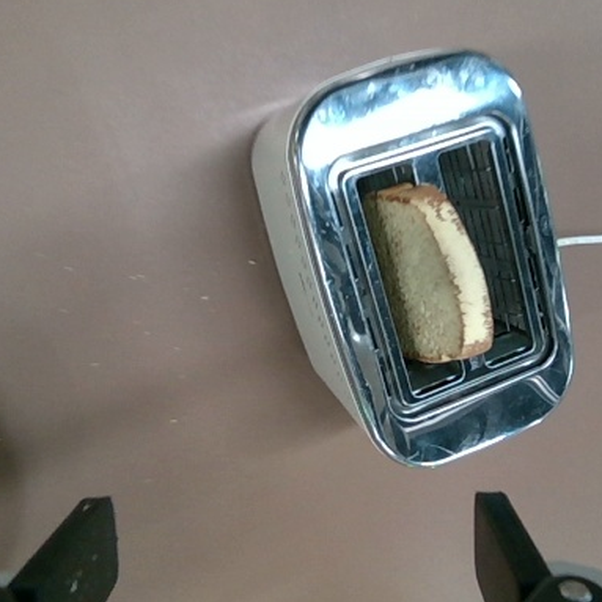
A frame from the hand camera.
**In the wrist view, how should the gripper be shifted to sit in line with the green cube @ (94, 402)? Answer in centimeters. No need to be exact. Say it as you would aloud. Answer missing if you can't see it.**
missing

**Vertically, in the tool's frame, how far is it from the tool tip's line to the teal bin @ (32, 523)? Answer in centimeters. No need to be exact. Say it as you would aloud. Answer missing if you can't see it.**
missing

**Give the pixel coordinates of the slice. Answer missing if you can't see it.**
(425, 274)

